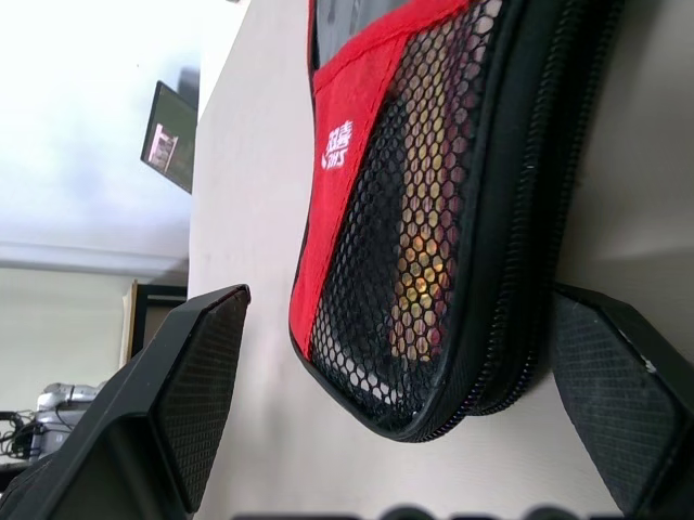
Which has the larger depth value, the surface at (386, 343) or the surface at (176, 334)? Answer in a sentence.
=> Checking the surface at (386, 343) against the surface at (176, 334), the farther from the camera turns out to be the surface at (386, 343).
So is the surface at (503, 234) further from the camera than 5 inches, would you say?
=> No.
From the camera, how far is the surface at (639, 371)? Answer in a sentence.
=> From the lens, the surface at (639, 371) is about 2.6 inches away.
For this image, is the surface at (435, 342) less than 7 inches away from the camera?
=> Yes.
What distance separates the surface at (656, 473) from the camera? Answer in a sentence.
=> The photo places the surface at (656, 473) at a depth of 2.5 inches.
